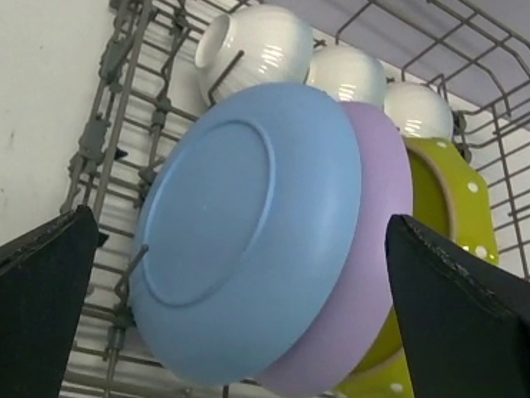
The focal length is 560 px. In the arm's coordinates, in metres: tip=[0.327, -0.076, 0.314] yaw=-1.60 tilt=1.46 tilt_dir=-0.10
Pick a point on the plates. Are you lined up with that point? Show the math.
Plates: at (247, 228)
Going straight down, the gripper lands at: (1, 383)
Gap right in the picture ≈ 0.074 m
Gap up in the picture ≈ 0.062 m
Picture right, in the arm's axes = (cos(yaw), sin(yaw)) = (cos(-1.60), sin(-1.60)) = (-0.029, -1.000)
Picture up, in the arm's axes = (-sin(yaw), cos(yaw)) = (1.000, -0.029)
Move = gap right × picture right + gap up × picture up = 0.074 × (-0.029, -1.000) + 0.062 × (1.000, -0.029) = (0.060, -0.076) m
Target = tip + move = (0.327, -0.076) + (0.060, -0.076) = (0.387, -0.152) m
Distance to move = √(0.060² + (-0.076)²) = 0.097 m
Lined up (within 0.02 m)? 0.097 ≥ 0.02, so no
